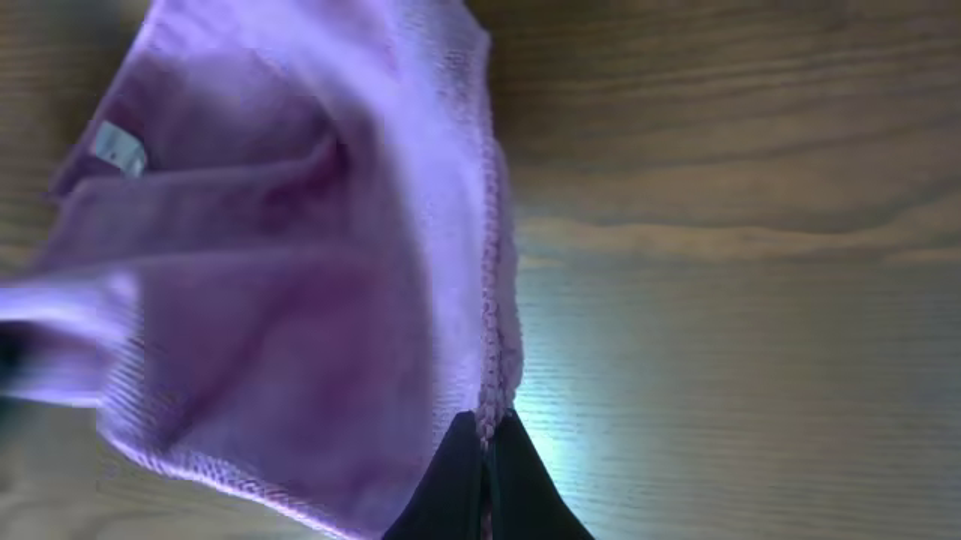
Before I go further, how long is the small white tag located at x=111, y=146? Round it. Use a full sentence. The estimated length of the small white tag located at x=111, y=146 is 3 cm.
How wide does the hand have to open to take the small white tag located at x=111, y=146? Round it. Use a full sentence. A grasp on the small white tag located at x=111, y=146 requires a jaw opening of about 2 cm.
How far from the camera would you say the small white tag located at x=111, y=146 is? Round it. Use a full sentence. From the lens, the small white tag located at x=111, y=146 is about 27 cm away.
